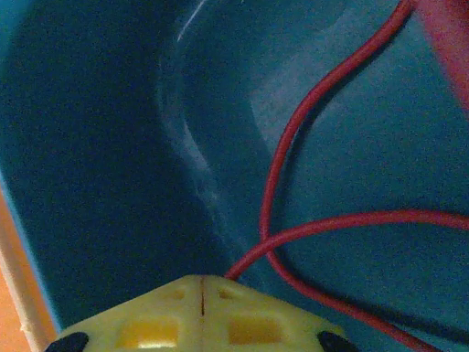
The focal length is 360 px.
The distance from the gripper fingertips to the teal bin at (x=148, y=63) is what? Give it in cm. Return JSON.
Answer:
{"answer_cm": 7.9}
